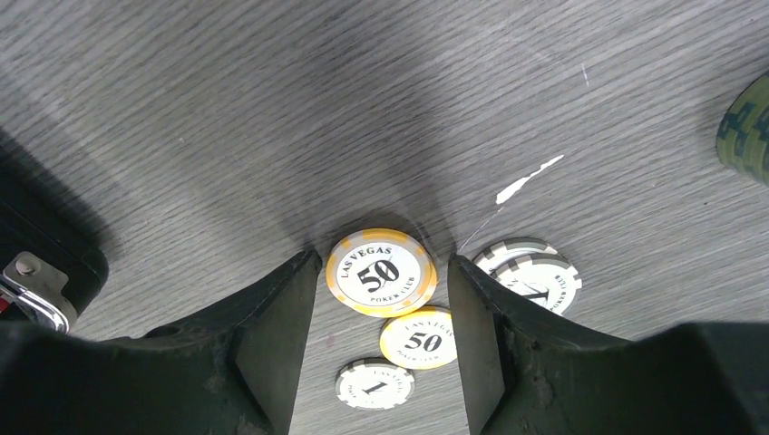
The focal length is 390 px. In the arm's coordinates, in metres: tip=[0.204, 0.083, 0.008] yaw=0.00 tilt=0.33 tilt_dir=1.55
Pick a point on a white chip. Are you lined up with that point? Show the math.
White chip: pixel (374, 384)
Spot straight below the gripper: (378, 262)
Error right in the picture ≈ -0.002 m
Error up in the picture ≈ -0.078 m
Picture right, in the arm's axes = (cos(yaw), sin(yaw)) = (cos(0.00), sin(0.00)) = (1.000, 0.000)
Picture up, in the arm's axes = (-sin(yaw), cos(yaw)) = (0.000, 1.000)
Move = error right × picture right + error up × picture up = -0.002 × (1.000, 0.000) + (-0.078) × (0.000, 1.000) = (-0.002, -0.078) m
Target = tip + move = (0.204, 0.083) + (-0.002, -0.078) = (0.202, 0.005) m
Distance to move = √((-0.002)² + (-0.078)²) = 0.078 m
Lined up (within 0.02 m)? 0.078 ≥ 0.02, so no
